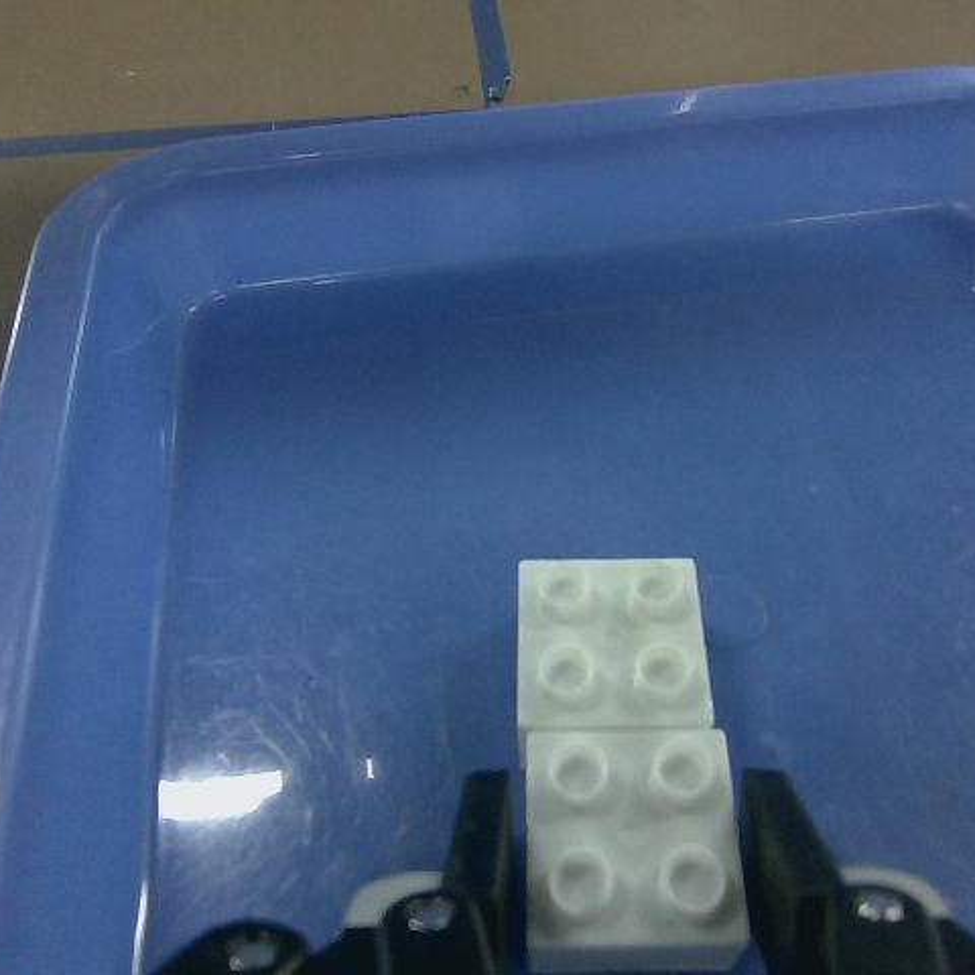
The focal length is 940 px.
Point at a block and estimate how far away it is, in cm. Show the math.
Position in the image: (630, 831)
Opposite edges: (526, 852), (735, 849)
Apparent span = sqrt((735 - 526)^2 + (852 - 849)^2) = 209 px
Physical span ≈ 3.1 cm
Depth = focal length * physical span / apparent span = 940 * 3.1 / 209 = 13.9 cm
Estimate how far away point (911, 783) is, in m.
0.166
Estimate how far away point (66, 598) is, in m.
0.164
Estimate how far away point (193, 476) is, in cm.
20.8
